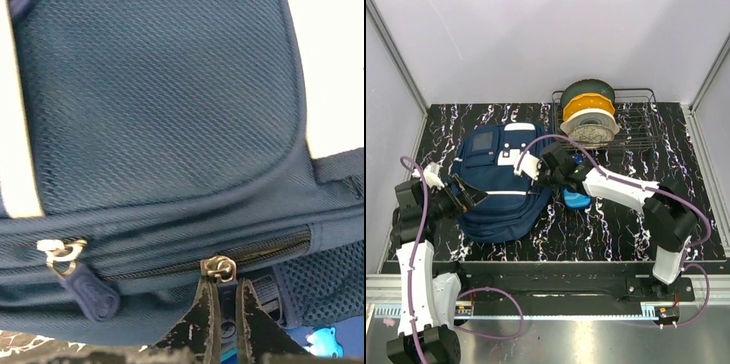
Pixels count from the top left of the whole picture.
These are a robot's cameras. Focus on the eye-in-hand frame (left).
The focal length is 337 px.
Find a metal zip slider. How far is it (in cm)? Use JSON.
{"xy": [218, 268], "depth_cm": 12.4}
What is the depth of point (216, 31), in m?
0.125
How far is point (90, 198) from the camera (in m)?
0.112
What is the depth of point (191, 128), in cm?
12.3
